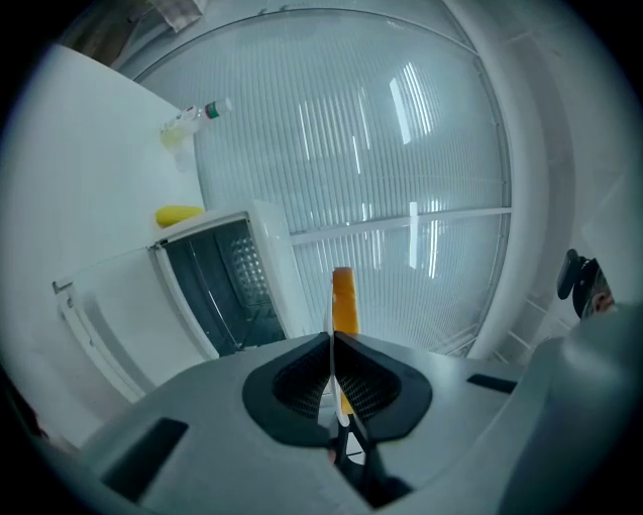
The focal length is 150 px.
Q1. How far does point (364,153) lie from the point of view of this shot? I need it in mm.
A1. 441 millimetres

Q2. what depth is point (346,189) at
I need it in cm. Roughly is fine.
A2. 48 centimetres

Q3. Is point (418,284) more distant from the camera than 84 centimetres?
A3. nope

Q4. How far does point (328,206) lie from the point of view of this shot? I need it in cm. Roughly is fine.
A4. 49 centimetres

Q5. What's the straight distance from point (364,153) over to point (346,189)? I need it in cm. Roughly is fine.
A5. 14 centimetres

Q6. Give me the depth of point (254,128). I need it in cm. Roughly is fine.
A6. 39 centimetres

